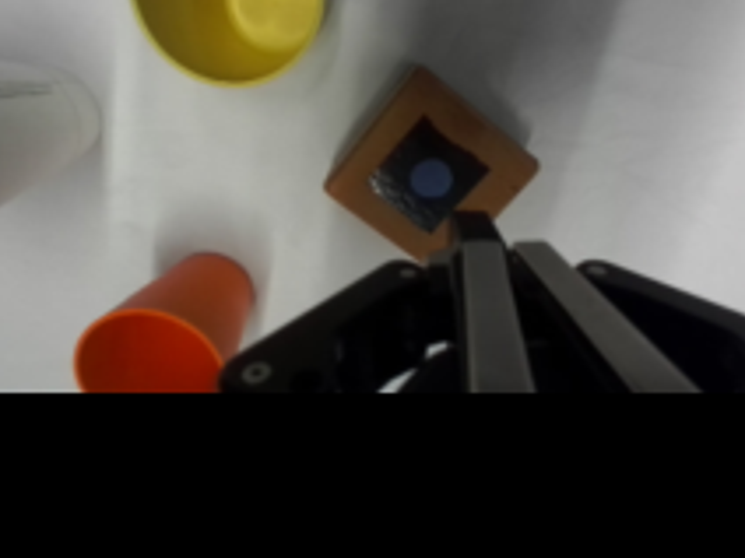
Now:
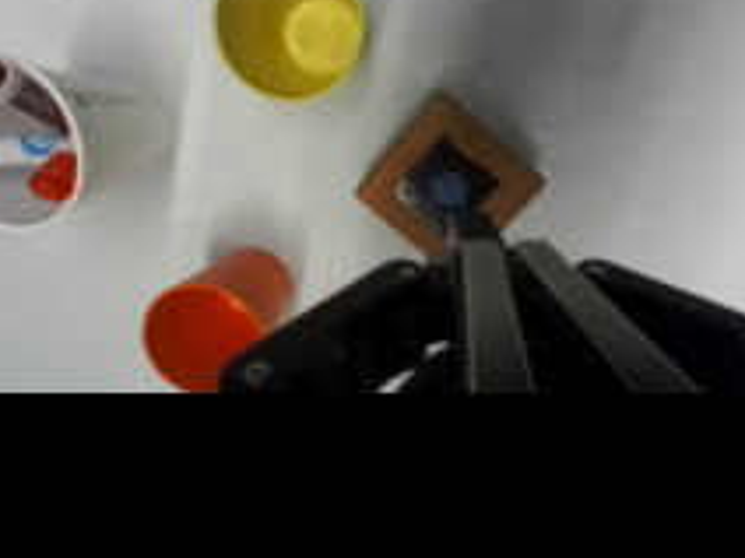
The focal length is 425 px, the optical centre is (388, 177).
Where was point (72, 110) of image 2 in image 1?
out of view
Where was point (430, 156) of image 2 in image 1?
[408, 141]
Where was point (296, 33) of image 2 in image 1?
[243, 0]
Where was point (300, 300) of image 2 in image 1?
[265, 307]
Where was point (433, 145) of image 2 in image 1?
[412, 129]
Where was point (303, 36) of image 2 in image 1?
[252, 4]
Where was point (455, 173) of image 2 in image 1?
[437, 160]
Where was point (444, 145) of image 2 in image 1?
[424, 129]
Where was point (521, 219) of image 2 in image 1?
[513, 207]
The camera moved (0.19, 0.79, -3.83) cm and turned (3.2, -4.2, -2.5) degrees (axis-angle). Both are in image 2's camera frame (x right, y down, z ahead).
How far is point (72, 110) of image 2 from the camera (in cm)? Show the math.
In image 1: out of view, so can't triangulate
Depth by eye ~ 21.9 cm
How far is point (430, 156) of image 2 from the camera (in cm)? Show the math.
In image 1: (408, 141)
Lens distortion: small
Corrected for the turn = (408, 141) rotated by (-3.2, 4.2, 2.5) degrees = (440, 166)
Parallax in x = 440 - 430 = 10 px
Pixels from centre = 440 - 388 = 52 px
Depth = (focal length * move right - pixels from centre * move ahead) / parallax = (425 * 0.19 - 52 * (-3.83)) / 10 = (80.75 - (-199.16)) / 10 = 279.91 / 10 = 28.0 cm
